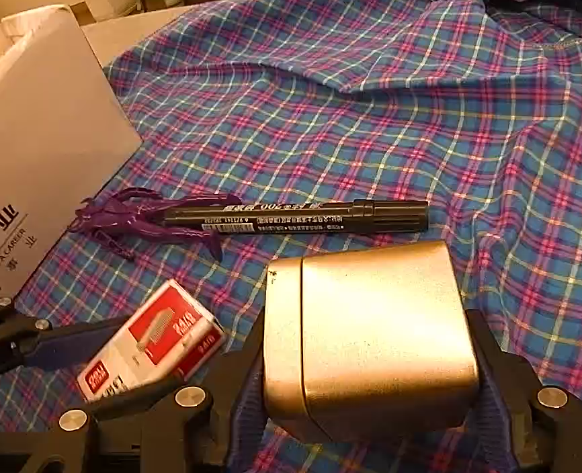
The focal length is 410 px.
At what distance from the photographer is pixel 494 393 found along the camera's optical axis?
75 mm

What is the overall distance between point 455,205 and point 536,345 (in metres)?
0.078

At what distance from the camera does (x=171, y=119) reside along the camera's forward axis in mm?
290

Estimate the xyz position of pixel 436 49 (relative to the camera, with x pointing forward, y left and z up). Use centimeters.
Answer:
(23.4, -9.0, 12.1)

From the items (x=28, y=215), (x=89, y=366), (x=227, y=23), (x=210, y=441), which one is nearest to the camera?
(x=210, y=441)

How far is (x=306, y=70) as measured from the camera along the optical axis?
0.848 ft

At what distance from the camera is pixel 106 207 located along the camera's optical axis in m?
0.237

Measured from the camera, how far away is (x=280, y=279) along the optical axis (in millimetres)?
112

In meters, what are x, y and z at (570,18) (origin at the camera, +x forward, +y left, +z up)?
(0.226, -0.203, 0.165)

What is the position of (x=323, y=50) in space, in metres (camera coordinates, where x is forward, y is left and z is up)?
(0.299, -0.021, 0.144)

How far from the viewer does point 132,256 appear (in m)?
0.224

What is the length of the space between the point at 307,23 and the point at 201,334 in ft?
0.908

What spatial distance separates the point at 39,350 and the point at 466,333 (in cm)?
16.5

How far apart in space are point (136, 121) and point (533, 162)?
28.5 cm

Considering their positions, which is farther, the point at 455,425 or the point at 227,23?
the point at 227,23

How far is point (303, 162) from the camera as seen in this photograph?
0.226 meters

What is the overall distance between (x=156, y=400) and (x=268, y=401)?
0.247 feet

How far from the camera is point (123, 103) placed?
33.3 cm

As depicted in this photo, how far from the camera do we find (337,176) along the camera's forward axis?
21.5cm

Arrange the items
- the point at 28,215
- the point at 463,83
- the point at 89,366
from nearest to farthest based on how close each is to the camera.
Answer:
the point at 89,366 → the point at 463,83 → the point at 28,215

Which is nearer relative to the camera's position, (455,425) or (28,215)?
(455,425)

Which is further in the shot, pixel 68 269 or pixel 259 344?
pixel 68 269
